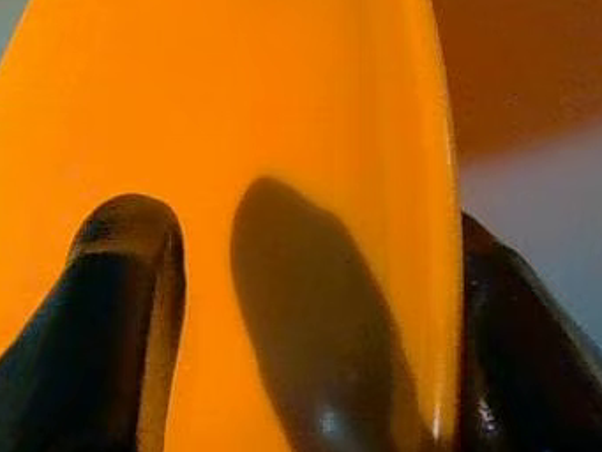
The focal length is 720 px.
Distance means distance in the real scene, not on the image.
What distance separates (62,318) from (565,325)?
0.048 metres

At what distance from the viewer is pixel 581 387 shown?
0.065m

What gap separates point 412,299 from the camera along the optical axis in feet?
0.241

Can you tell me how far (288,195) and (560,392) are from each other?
0.053 meters

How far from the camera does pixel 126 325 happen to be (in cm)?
7.0

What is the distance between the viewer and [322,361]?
91 mm

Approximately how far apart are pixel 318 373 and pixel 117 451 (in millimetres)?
35

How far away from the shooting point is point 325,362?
0.090 m

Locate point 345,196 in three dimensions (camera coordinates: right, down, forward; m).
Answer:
(0.005, -0.004, 0.093)

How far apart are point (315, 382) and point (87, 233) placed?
34mm

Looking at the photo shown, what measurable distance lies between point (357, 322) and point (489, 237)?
0.059 feet

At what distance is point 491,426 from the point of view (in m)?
0.065

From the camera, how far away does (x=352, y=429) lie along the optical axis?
82mm

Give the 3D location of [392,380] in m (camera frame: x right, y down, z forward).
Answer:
(0.009, 0.015, 0.075)

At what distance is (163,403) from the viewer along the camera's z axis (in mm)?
76

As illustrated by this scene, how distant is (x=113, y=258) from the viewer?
0.257 ft

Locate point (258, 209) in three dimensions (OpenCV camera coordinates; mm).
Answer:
(-7, -3, 114)

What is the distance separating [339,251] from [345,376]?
1.6 centimetres
